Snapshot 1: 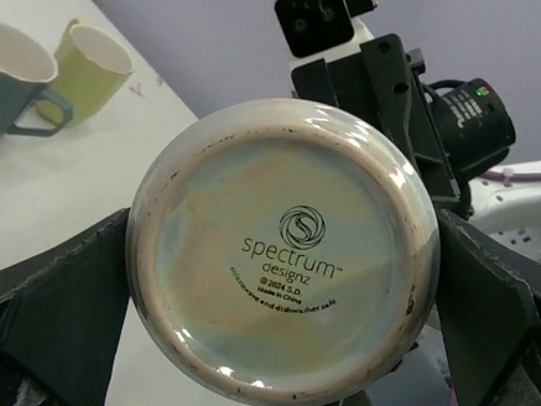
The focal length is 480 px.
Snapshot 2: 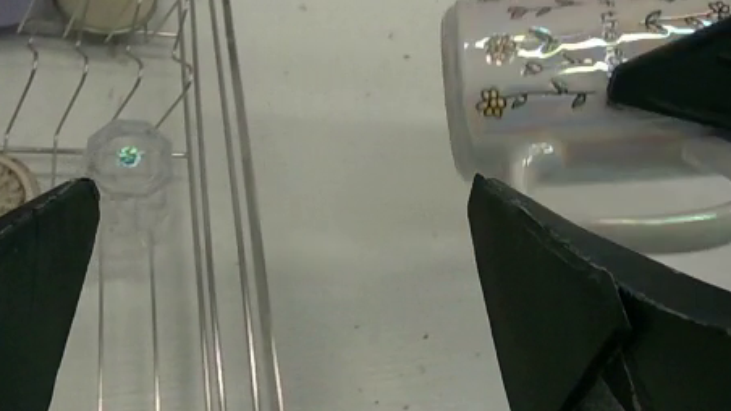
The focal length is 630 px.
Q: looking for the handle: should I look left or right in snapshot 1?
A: Left.
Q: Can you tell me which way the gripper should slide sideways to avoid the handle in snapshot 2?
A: Left.
